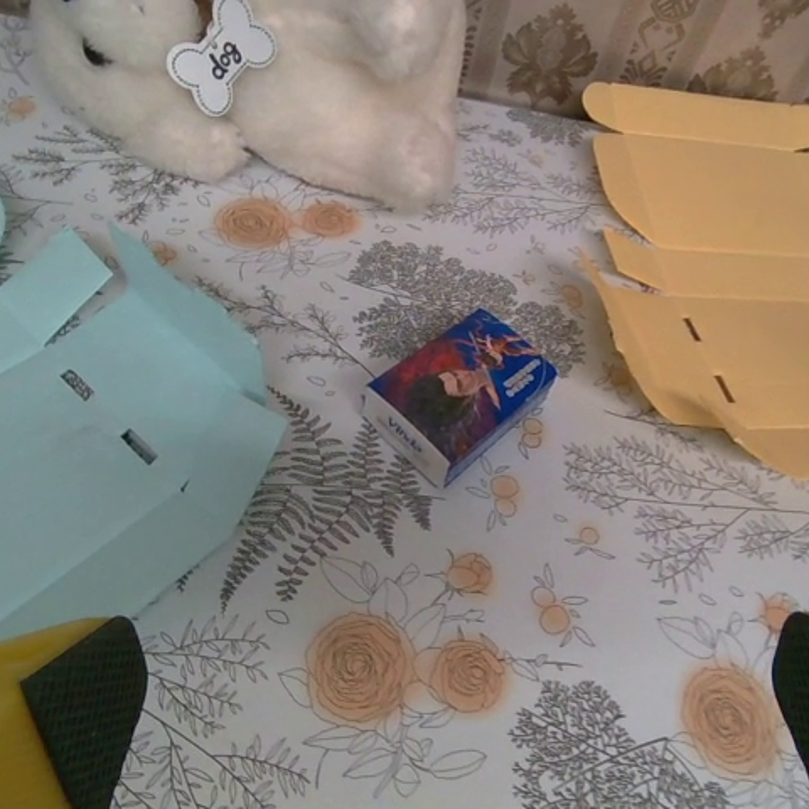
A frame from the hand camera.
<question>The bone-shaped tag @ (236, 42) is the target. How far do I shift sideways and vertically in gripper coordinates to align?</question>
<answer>Left by 103 millimeters, up by 92 millimeters</answer>
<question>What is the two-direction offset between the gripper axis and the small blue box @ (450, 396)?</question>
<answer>Left by 1 millimeter, down by 48 millimeters</answer>
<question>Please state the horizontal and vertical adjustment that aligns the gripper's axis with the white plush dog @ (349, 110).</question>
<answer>Left by 52 millimeters, up by 62 millimeters</answer>
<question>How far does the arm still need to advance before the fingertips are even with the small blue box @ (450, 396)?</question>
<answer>About 186 millimeters</answer>
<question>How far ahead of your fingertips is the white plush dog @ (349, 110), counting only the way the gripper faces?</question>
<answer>About 292 millimeters</answer>
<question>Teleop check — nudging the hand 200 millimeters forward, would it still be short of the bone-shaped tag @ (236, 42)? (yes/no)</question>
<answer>Yes</answer>
